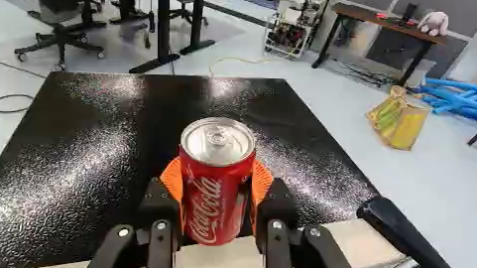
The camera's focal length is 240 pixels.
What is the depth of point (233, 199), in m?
0.134
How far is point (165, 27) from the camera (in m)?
1.999
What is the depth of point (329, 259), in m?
0.108
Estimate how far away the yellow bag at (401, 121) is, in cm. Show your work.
True size ≈ 37.0 cm
Edges: (381, 104), (417, 135)
Size in the image = √((417 − 381)² + (135 − 104)²) = 48 px
Distance from the camera = focal length × true size ÷ size in the image = 240 × 37.0 ÷ 48 = 185.0 cm
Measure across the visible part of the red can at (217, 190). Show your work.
True size ≈ 8.0 cm
Edges: (217, 118), (217, 244)
Size in the image = 244 − 118 = 126 px
